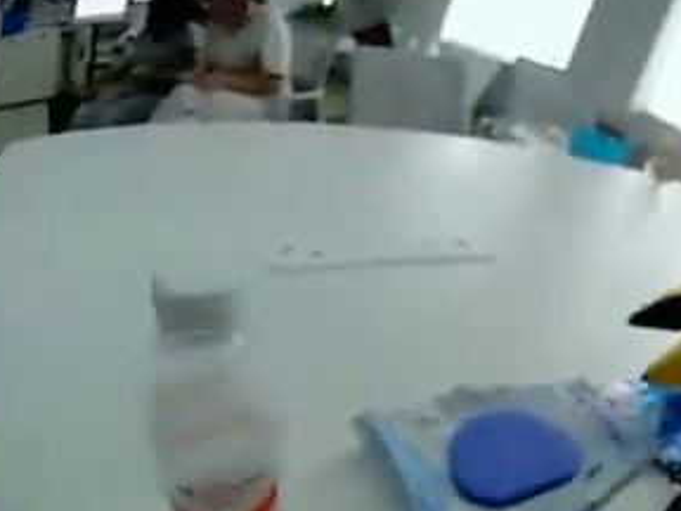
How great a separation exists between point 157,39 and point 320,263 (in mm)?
2275

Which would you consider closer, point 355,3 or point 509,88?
point 509,88

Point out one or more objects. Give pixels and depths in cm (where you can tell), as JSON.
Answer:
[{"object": "blue-centred pouch", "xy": [511, 464], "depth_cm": 30.4}, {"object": "table", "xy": [57, 299]}, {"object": "clear water bottle", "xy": [213, 448]}]

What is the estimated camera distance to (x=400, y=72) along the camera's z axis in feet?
5.432

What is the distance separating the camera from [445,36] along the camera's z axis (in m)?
4.259

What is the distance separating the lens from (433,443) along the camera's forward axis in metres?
0.317

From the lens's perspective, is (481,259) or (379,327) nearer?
(379,327)

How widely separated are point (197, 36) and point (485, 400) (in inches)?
93.04

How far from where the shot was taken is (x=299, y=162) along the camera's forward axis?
0.825 metres

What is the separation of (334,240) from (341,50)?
245.4 cm

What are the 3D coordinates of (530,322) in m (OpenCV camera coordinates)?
(0.197, 0.068, 0.492)

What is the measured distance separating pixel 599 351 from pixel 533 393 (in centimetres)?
14.7

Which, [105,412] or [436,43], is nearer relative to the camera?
[105,412]

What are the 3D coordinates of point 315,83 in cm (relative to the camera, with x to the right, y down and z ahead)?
(-17.0, -85.4, 243.6)

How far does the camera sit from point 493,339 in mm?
456

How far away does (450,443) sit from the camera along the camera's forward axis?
319mm

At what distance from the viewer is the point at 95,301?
1.431ft

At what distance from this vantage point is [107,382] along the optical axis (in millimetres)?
349
